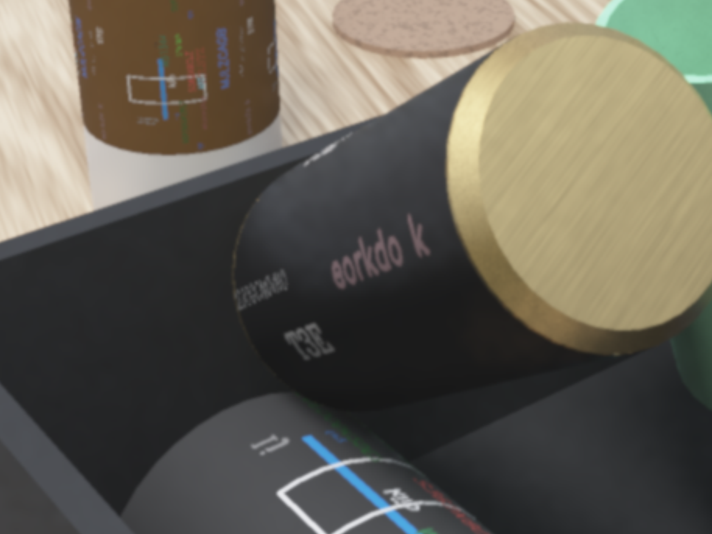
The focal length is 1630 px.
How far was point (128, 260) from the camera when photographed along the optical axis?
40.7 centimetres

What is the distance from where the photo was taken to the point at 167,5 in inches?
22.38

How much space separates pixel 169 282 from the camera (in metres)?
0.418

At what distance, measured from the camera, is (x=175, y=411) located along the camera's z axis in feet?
1.437

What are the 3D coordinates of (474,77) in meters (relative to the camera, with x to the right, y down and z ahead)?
(0.022, -0.036, 0.307)

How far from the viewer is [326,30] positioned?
0.793 m

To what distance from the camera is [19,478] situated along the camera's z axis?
324 mm

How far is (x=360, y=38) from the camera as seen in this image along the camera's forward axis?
0.774m

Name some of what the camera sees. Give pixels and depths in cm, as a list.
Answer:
- coaster (422,19): 79.2 cm
- can (493,228): 29.8 cm

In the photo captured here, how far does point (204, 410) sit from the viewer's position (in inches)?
17.48
